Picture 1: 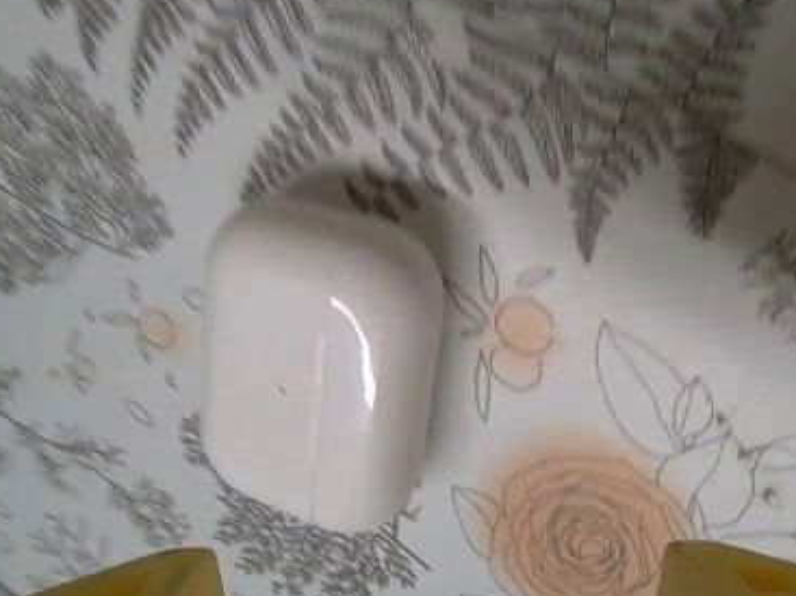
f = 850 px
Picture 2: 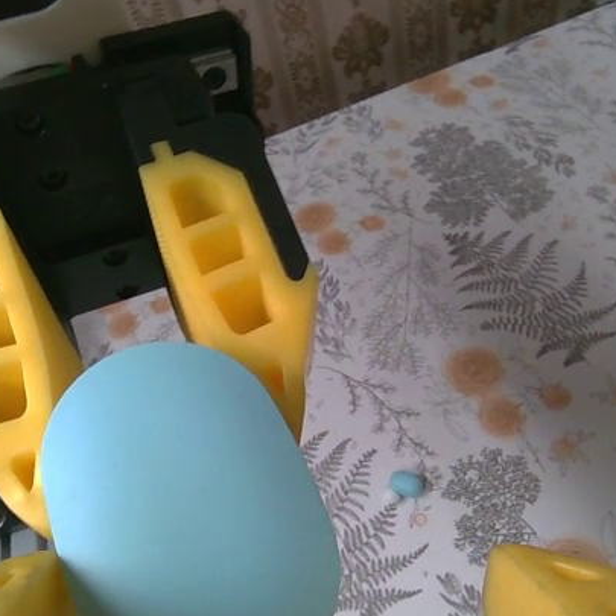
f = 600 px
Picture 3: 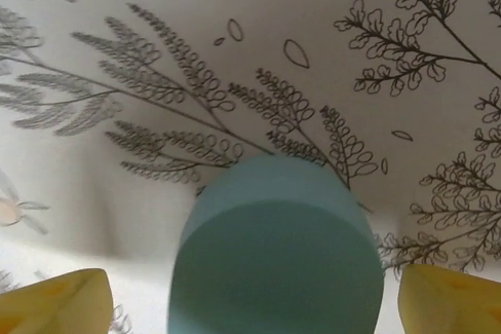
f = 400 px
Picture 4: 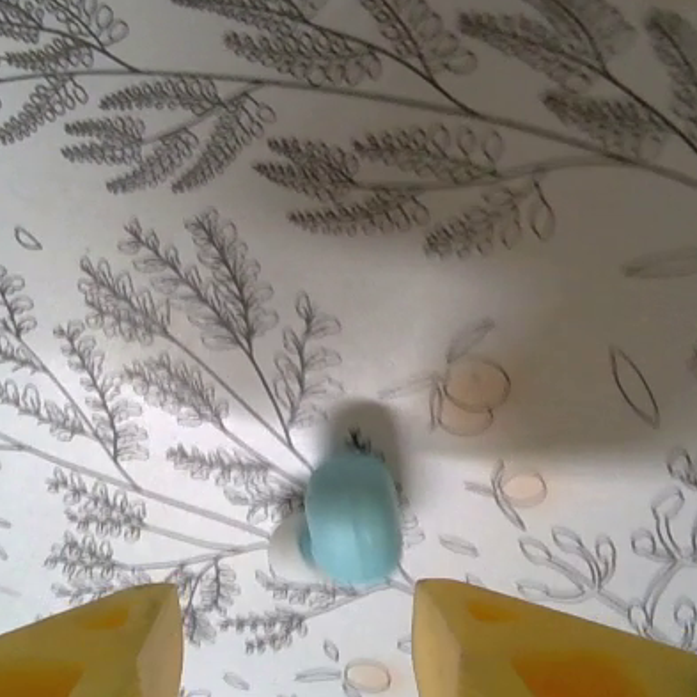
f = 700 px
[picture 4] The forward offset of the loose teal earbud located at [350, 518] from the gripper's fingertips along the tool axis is 1.3 cm.
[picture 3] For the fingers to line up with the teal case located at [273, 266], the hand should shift 0.3 cm to the right.
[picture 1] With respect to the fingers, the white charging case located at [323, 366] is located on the left.
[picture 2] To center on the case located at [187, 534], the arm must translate left.
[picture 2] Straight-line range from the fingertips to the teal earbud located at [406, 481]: 30.3 cm.
